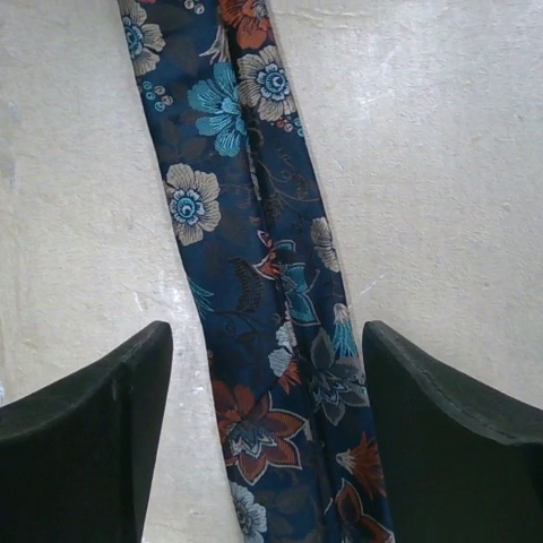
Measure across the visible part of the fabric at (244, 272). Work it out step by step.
Real size ≈ 5.0 cm
Endpoints: (190, 285), (335, 251)
Size in pixels = √((335 - 190)² + (285 - 251)²) = 149 px
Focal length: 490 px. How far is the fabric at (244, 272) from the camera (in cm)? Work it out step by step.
Depth = focal length × real size / size in pixels = 490 × 5.0 / 149 = 16.4 cm
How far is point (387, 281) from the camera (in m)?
0.17
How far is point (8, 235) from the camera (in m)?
0.18
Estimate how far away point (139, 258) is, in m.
0.18
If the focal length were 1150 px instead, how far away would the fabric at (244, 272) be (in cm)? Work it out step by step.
Depth = focal length × real size / size in pixels = 1150 × 5.0 / 149 = 38.6 cm
